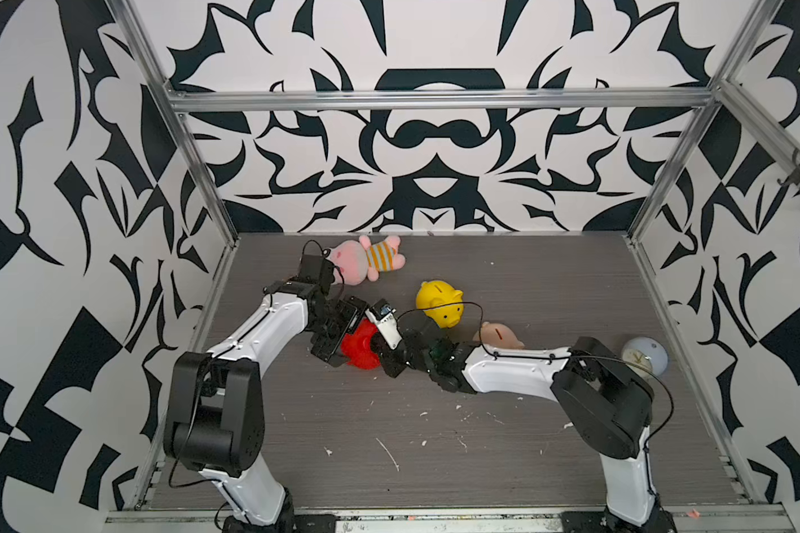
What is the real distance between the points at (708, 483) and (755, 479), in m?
0.128
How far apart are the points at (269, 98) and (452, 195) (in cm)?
51.1
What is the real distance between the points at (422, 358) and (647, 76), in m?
0.786
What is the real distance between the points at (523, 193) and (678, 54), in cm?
44.1
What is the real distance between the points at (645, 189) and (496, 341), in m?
0.648
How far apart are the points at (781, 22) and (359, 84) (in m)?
0.818
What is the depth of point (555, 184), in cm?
114.3
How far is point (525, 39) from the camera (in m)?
0.864
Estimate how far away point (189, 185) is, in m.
1.076
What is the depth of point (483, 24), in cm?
84.3
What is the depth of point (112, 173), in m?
0.792
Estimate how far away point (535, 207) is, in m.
1.215
